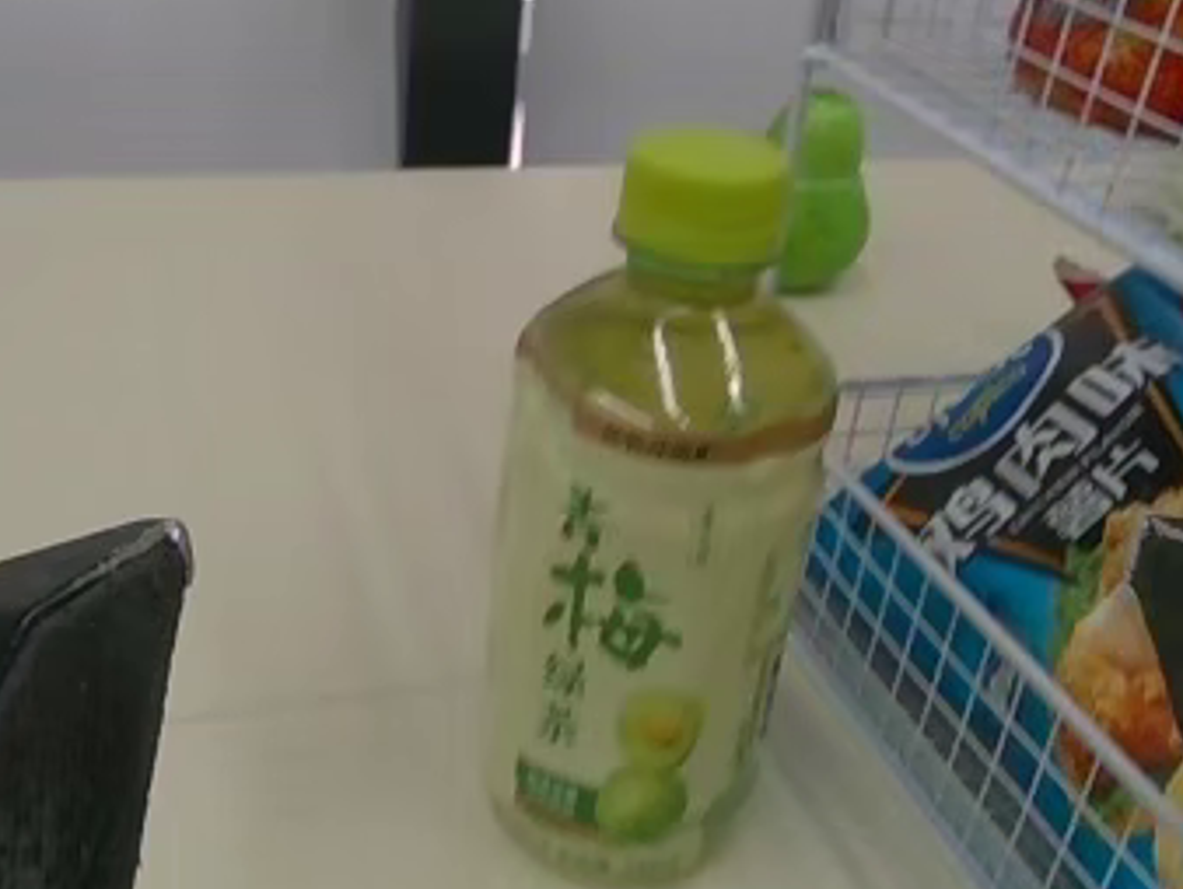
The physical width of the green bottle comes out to 62 millimeters.
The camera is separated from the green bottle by 250 millimeters.
